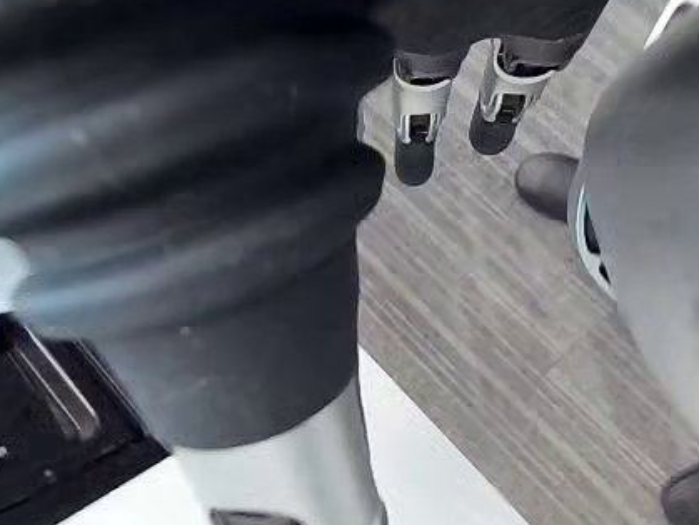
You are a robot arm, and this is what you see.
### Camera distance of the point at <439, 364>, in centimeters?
Around 71.5 cm

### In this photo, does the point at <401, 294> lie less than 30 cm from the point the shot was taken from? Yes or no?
No

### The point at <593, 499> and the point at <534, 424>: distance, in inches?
Around 4.5 in

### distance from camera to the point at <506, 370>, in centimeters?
Around 68.0 cm

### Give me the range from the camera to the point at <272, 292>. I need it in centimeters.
Around 6.1 cm

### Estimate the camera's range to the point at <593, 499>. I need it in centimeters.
Around 64.9 cm

